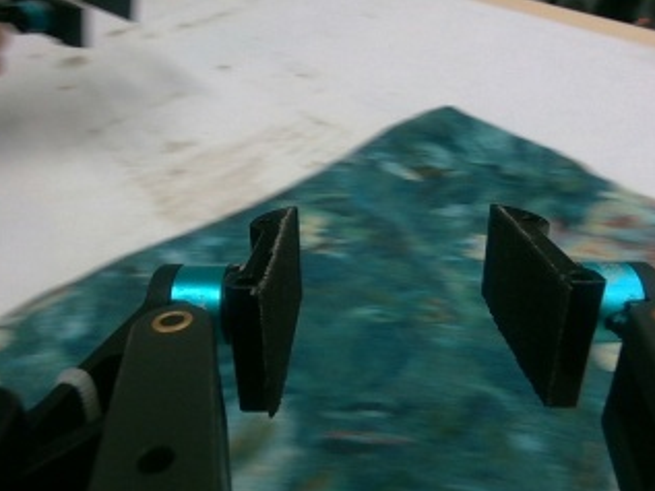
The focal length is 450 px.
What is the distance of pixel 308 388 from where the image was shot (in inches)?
6.61

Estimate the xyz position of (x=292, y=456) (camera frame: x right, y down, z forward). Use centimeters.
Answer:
(-1.2, 7.1, 15.2)

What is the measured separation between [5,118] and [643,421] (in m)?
0.449

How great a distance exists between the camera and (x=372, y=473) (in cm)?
14.1

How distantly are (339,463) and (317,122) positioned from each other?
0.738 feet

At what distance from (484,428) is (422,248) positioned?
0.085 m

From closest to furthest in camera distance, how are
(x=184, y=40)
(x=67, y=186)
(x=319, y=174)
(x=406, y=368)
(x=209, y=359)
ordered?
1. (x=209, y=359)
2. (x=406, y=368)
3. (x=319, y=174)
4. (x=67, y=186)
5. (x=184, y=40)

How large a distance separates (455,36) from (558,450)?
1.141ft

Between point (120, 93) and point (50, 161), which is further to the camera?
point (120, 93)

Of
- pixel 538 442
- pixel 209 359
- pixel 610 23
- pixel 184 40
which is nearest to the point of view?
pixel 209 359

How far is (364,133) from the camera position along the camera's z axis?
0.294 m

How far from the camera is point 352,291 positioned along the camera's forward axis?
0.197 metres

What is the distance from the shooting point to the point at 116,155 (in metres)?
0.312

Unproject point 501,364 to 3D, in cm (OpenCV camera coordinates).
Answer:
(6.5, 4.4, 16.4)

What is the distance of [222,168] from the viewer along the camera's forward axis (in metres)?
0.287

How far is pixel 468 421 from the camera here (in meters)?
0.150

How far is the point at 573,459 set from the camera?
138 millimetres

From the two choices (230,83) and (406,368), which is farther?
(230,83)

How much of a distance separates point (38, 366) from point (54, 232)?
0.118m

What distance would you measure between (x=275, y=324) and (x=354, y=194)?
0.496 feet

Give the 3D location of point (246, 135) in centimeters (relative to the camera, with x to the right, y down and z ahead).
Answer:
(-5.4, -7.5, 30.8)

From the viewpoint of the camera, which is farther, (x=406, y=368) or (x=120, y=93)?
(x=120, y=93)

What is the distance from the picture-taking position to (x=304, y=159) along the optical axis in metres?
0.281
